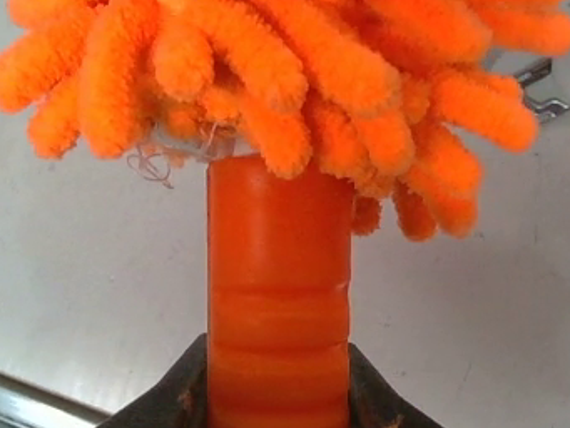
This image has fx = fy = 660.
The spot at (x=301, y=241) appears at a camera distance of 106 millimetres.
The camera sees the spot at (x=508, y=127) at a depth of 102 millimetres.
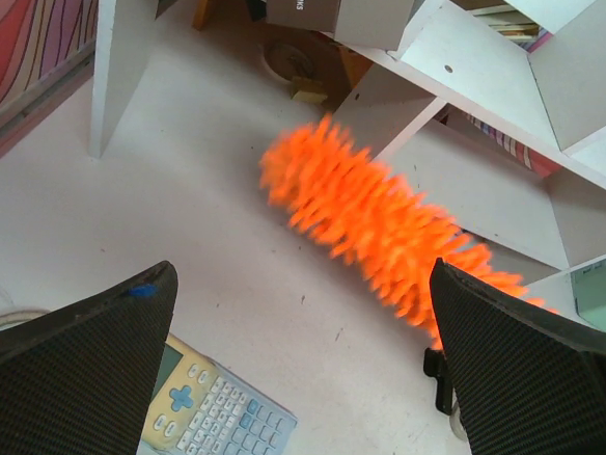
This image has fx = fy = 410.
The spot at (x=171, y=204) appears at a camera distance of 435 millimetres.
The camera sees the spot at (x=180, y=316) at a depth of 386 millimetres.
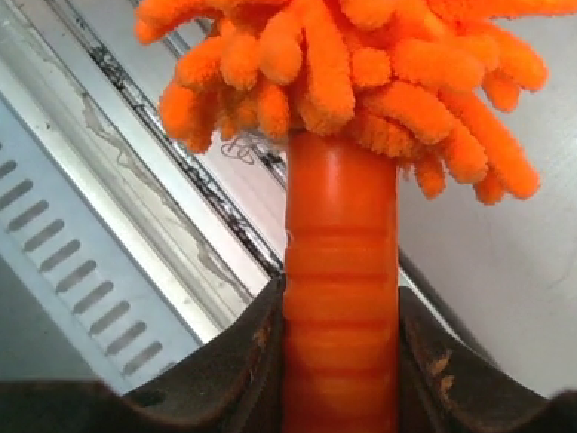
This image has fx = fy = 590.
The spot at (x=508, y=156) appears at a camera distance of 115 millimetres.
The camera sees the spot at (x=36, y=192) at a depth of 260 millimetres.
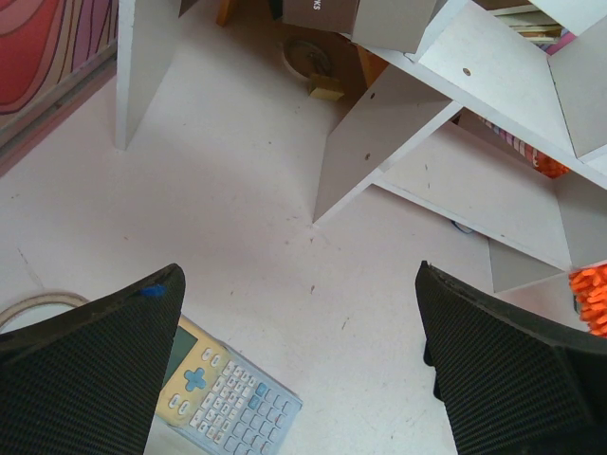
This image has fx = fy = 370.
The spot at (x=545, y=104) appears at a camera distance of 337 millimetres.
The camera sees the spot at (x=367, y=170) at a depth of 385 millimetres.
